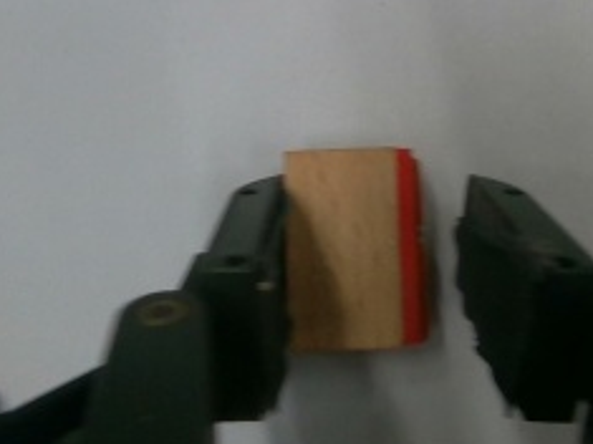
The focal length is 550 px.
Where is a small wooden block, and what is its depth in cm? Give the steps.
Pixel: (354, 256)
Opposite edges: (351, 149), (358, 348)
Size in the image = sqrt((358 - 351)^2 + (348 - 149)^2) = 199 px
Physical size: about 3.1 cm
Distance = focal length * physical size / size in the image = 550 * 3.1 / 199 = 8.6 cm
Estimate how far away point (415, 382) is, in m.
0.106
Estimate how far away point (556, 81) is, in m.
0.114
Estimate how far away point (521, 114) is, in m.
0.113
